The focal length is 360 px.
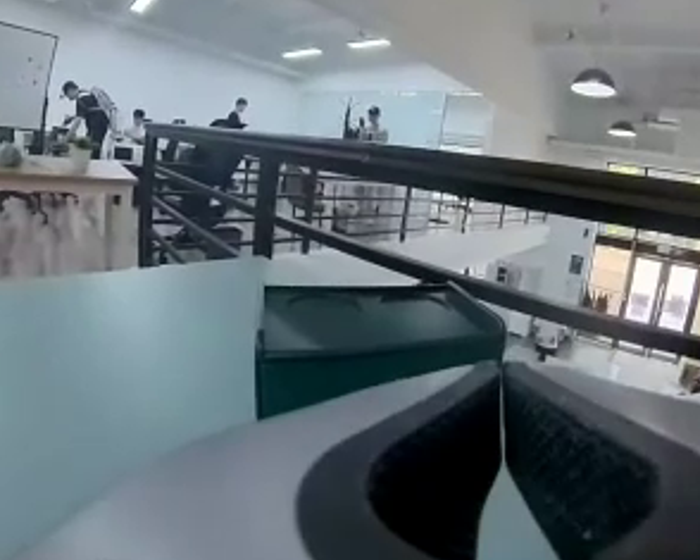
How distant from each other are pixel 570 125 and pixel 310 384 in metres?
6.08

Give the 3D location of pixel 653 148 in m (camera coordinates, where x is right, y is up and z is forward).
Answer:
(4.554, 1.889, 3.918)

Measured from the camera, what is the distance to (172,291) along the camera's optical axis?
573 millimetres

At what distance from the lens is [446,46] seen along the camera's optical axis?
3219mm

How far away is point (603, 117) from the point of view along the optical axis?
428.0cm

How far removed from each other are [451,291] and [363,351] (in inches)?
6.92

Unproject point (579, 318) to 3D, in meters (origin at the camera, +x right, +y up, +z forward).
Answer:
(0.332, -0.072, 0.471)

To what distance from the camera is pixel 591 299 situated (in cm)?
596.9

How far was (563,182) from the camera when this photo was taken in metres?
0.42

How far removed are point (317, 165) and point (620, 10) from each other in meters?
4.58

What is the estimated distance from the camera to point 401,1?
2.66 metres

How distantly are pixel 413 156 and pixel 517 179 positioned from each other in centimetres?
21.3

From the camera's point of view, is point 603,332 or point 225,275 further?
point 225,275

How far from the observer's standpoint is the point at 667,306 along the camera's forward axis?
16.665 ft

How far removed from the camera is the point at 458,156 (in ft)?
1.80

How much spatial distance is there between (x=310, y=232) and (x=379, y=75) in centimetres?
496.6

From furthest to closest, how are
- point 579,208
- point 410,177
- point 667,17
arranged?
point 667,17 → point 410,177 → point 579,208

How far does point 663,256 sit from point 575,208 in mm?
6991

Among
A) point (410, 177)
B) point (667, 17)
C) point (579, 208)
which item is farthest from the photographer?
point (667, 17)

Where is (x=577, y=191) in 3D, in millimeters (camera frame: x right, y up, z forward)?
(304, 113, 412)

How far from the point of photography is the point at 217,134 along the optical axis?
1.27 m

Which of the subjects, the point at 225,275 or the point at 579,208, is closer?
the point at 579,208
